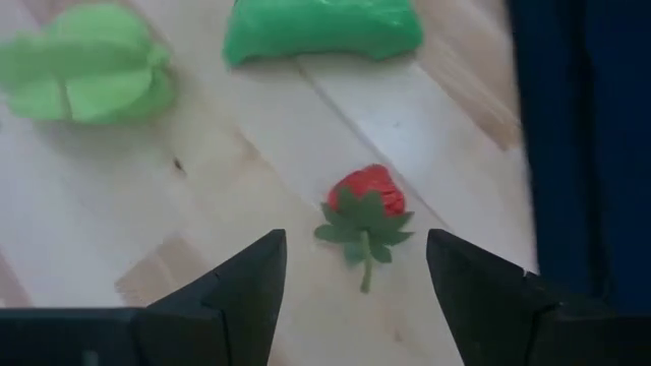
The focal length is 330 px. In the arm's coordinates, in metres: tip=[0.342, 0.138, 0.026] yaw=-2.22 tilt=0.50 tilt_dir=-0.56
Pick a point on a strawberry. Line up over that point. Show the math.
Strawberry: pixel (364, 212)
Spot straight below the gripper: (356, 240)
Offset right in the picture ≈ 0.003 m
Offset up in the picture ≈ 0.010 m
Picture right, in the arm's axes = (cos(yaw), sin(yaw)) = (cos(-2.22), sin(-2.22)) = (-0.605, -0.797)
Picture up, in the arm's axes = (-sin(yaw), cos(yaw)) = (0.797, -0.605)
Move = offset right * picture right + offset up * picture up = 0.003 * (-0.605, -0.797) + 0.010 * (0.797, -0.605) = (0.006, -0.008) m
New position = tip + move = (0.342, 0.138) + (0.006, -0.008) = (0.348, 0.130) m
Length of the move = sqrt(0.006^2 + (-0.008)^2) = 0.010 m
Lined up before moving (within 0.02 m)? 0.010 < 0.02, so yes
